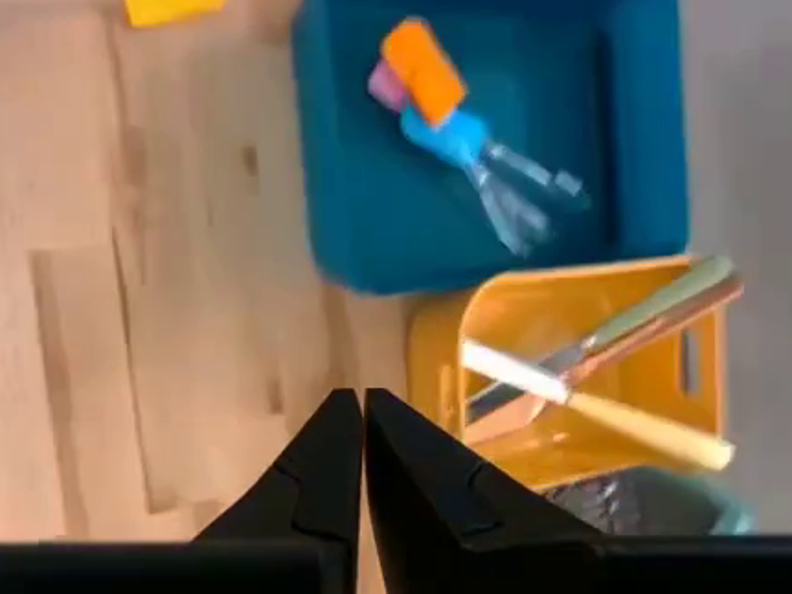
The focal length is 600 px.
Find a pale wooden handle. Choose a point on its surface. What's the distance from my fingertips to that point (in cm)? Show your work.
Where the fingertips would meet: at (373, 419), depth ≈ 10.9 cm
Pale wooden handle: at (667, 434), depth ≈ 37.7 cm
Forward = object depth − fingertip depth = 37.7 − 10.9 = 26.8 cm
Right of the fingertips ≈ 21.4 cm
Down from the fingertips ≈ 5.6 cm
Total distance = √(forward² + right² + down²) = √(26.8² + 21.4² + 5.6²) = 34.7 cm
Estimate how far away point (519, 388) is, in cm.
39.6
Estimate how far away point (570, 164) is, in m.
0.438
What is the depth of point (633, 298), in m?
0.421
